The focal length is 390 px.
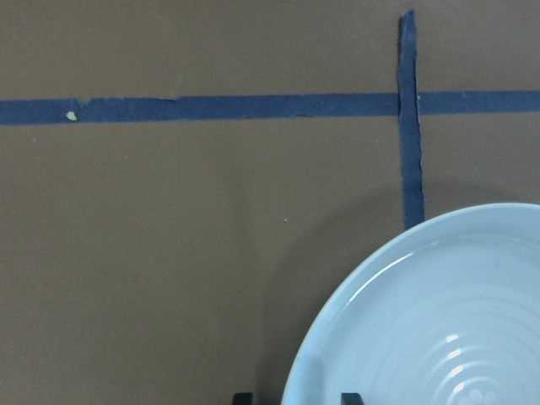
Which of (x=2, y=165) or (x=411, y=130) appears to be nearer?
(x=2, y=165)

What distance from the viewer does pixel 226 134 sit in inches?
6.36

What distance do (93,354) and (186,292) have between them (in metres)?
0.044

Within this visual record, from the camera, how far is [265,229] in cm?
16.4

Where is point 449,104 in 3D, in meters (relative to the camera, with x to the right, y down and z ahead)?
(0.080, -0.045, 0.174)

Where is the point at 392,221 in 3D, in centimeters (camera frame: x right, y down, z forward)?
(5.3, 0.7, 17.1)

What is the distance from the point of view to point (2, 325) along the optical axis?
15.1cm

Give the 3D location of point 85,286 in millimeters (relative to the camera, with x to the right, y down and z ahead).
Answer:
(-73, 32, 155)

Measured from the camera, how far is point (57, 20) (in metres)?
0.153

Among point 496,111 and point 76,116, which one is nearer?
point 76,116

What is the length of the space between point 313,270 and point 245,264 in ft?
0.096

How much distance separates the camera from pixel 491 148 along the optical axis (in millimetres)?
177

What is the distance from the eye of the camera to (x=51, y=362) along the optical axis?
0.153 m

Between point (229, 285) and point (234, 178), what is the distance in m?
0.044

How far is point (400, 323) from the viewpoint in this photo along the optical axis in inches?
6.41

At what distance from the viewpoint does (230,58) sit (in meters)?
0.162

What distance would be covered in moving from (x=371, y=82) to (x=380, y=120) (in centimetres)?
1.7

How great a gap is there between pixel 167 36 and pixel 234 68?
0.097 feet

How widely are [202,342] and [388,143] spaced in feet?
0.378

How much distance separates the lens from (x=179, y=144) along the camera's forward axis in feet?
0.522
